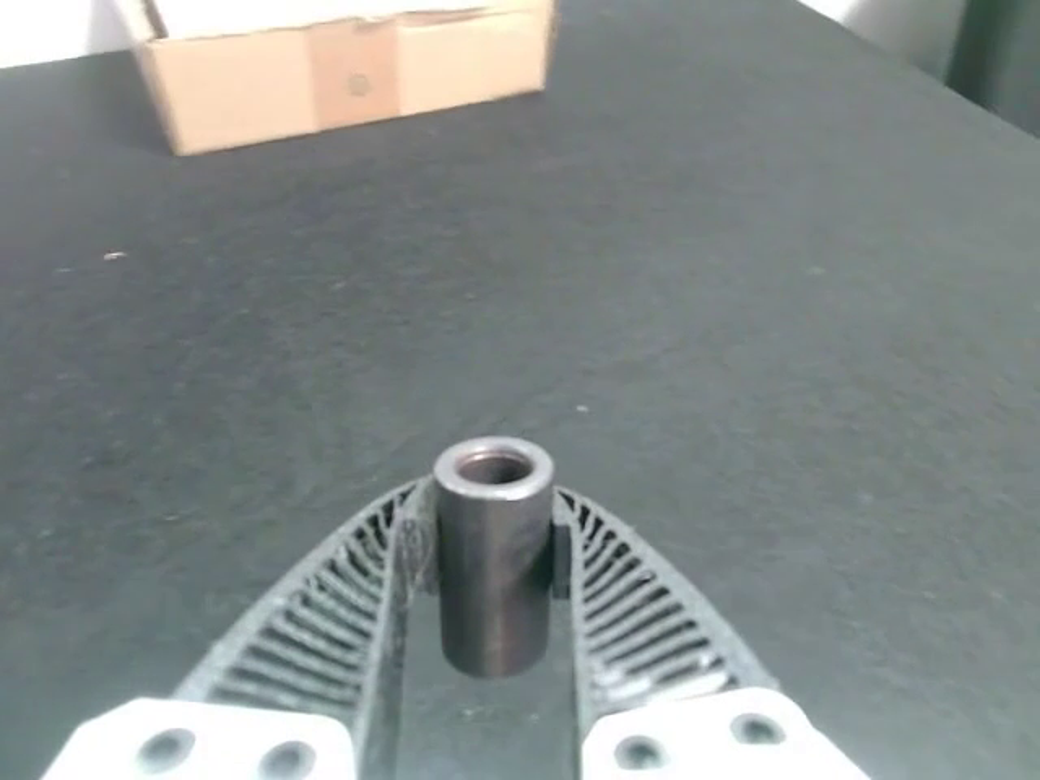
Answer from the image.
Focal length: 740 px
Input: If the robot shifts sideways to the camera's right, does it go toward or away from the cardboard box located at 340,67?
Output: Away from
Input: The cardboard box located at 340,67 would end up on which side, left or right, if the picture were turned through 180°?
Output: Right
